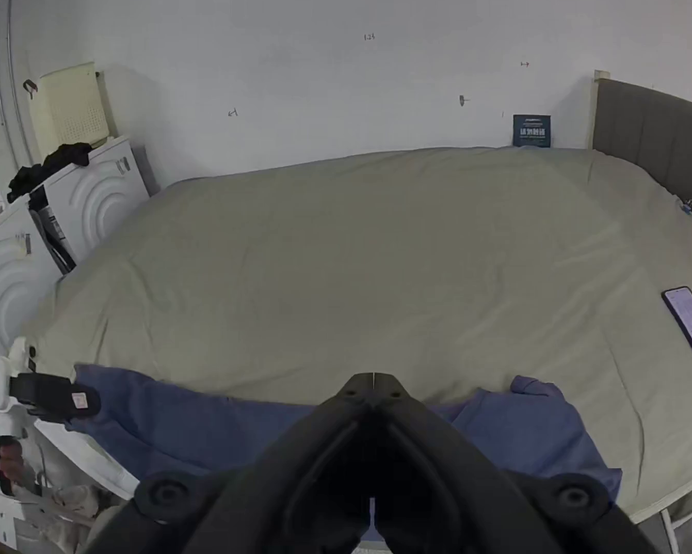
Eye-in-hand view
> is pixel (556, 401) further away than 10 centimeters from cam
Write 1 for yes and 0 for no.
1
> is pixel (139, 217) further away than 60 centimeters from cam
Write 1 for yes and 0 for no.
1
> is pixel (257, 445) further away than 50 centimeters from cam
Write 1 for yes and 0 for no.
0
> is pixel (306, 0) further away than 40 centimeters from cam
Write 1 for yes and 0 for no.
1
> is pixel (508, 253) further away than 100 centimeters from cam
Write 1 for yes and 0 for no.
0
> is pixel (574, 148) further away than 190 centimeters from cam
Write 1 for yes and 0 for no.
0
